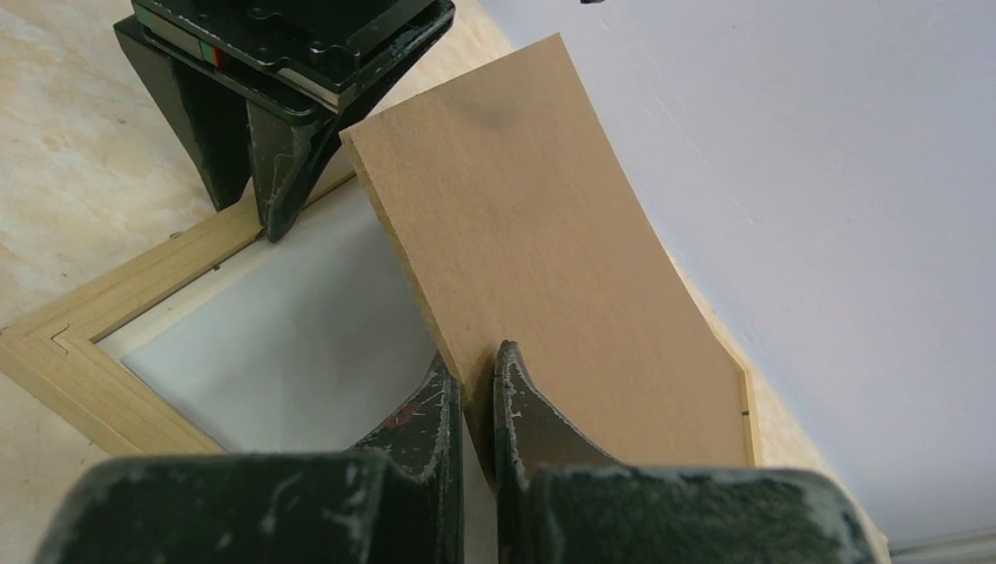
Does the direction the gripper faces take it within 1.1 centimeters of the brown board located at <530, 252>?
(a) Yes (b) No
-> (b) No
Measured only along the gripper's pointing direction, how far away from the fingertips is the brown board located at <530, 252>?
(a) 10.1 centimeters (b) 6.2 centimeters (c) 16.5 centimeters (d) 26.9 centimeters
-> (b) 6.2 centimeters
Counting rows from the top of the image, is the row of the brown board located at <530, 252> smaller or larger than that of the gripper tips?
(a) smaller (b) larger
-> (a) smaller
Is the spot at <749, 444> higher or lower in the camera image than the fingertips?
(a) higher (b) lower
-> (b) lower
